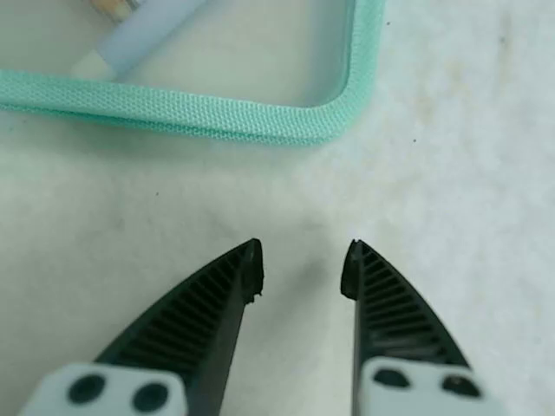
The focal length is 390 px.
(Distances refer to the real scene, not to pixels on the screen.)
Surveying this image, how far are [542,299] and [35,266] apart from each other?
219 mm

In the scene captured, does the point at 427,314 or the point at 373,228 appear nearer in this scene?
the point at 427,314

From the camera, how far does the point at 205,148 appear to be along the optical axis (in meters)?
0.172

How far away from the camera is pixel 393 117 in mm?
178

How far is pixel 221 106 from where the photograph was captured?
151 mm

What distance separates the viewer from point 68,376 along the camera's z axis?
71mm

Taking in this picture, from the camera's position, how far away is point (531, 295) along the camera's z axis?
0.173 meters

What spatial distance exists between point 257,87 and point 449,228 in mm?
106

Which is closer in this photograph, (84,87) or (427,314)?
(427,314)

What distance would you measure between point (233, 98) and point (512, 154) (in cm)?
12.9

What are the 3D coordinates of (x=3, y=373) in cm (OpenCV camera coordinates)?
(-11.6, 6.8, 16.0)

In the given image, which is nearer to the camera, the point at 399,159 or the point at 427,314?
the point at 427,314

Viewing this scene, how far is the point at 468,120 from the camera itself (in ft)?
0.587

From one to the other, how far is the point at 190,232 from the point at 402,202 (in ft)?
0.310

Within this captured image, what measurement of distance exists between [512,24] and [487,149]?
2.44 inches

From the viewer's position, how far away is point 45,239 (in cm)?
16.6

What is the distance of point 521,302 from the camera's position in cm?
17.3

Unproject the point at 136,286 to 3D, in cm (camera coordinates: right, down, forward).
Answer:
(-6.3, 3.3, 16.5)

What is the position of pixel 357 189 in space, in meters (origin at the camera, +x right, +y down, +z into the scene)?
(0.032, -0.008, 0.174)

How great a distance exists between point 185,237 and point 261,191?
0.038 m

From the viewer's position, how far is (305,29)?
0.178 meters
